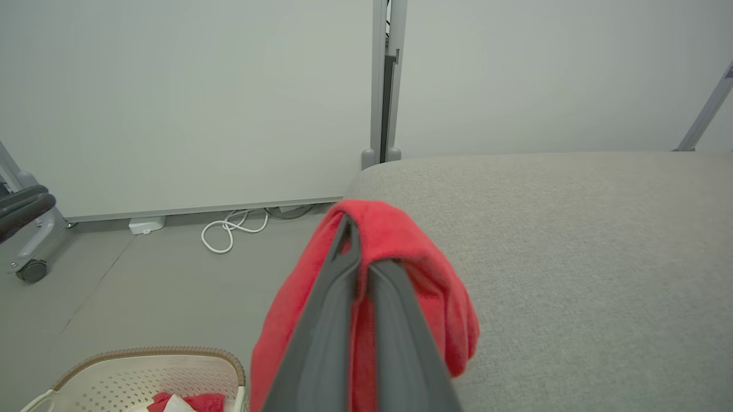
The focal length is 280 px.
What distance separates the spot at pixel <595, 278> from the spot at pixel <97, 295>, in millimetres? I get 994 millimetres.
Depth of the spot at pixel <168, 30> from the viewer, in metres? It's about 0.569 metres away.
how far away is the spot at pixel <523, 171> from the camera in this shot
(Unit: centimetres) Around 44.4 centimetres.
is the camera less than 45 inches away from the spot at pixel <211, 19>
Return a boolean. True
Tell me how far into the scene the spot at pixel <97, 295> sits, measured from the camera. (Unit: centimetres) 67.2 centimetres.
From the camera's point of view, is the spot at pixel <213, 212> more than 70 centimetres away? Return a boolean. True
